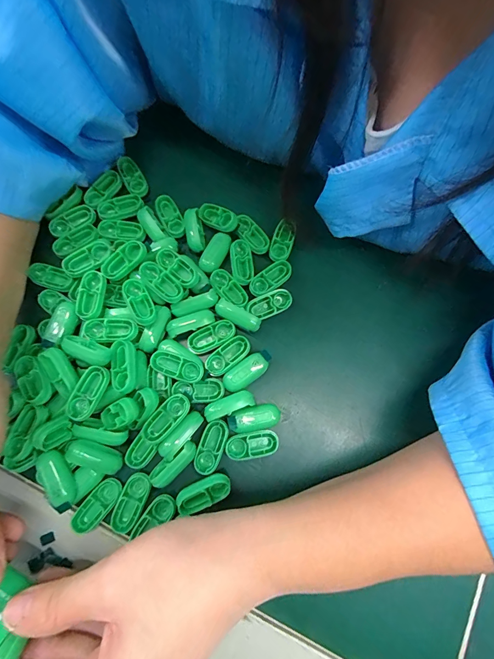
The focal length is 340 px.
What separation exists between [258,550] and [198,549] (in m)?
0.025

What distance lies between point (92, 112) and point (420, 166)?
197mm

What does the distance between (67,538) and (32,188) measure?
22.0cm

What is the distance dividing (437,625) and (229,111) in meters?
0.348

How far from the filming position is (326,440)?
0.732ft

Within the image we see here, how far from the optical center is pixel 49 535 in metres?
0.209

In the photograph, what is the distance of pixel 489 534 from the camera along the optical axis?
15.1 cm

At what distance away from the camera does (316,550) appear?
0.481ft

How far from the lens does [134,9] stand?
175 millimetres

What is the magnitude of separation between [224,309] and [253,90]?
0.134m

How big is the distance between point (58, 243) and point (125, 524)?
196 millimetres

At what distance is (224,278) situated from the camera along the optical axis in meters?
0.247

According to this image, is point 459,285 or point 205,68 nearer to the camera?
point 205,68

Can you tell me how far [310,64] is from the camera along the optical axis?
6.95 inches

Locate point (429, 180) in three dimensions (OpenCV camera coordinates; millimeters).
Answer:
(102, -84, 189)

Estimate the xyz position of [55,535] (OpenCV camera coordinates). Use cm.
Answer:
(-11.8, 12.7, 20.9)

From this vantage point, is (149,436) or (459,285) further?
(459,285)

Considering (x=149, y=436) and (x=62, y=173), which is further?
(x=62, y=173)

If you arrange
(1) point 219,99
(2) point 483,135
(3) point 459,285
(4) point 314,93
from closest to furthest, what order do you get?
(2) point 483,135 < (4) point 314,93 < (1) point 219,99 < (3) point 459,285

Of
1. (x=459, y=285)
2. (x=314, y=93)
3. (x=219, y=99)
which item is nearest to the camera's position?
(x=314, y=93)

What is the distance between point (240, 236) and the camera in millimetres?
252

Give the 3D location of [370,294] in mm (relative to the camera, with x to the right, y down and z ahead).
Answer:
(93, -26, 254)

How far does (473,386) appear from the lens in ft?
0.608
